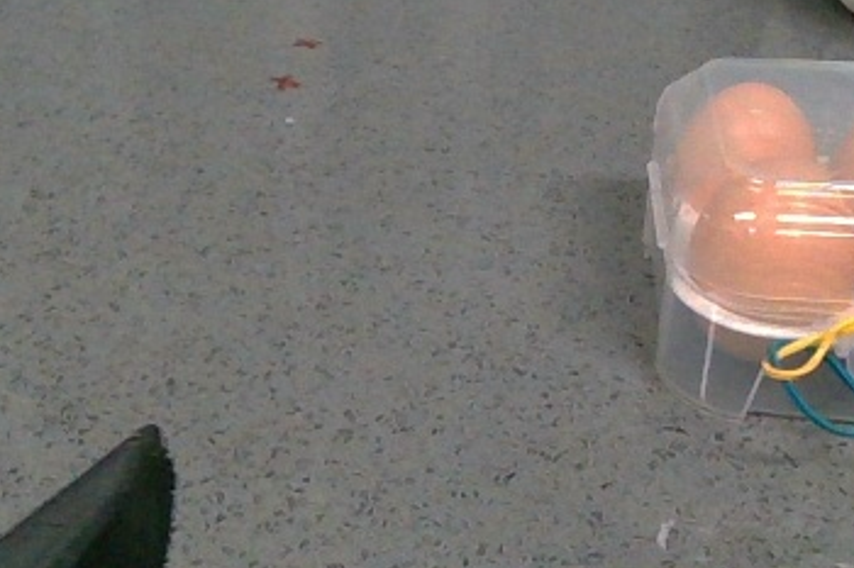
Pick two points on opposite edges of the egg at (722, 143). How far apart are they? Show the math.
True span ≈ 4.1 cm
Edges: (674, 165), (801, 110)
Apparent span = √((801 − 674)² + (165 − 110)²) = 138 px
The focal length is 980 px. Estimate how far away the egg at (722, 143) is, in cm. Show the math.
Depth = focal length × true span ÷ apparent span = 980 × 4.1 ÷ 138 = 29.1 cm
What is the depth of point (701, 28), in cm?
51.0
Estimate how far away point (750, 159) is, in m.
0.259
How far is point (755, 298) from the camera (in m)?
0.232
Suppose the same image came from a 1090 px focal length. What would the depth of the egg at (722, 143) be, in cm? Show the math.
Depth = focal length × true span ÷ apparent span = 1090 × 4.1 ÷ 138 = 32.4 cm
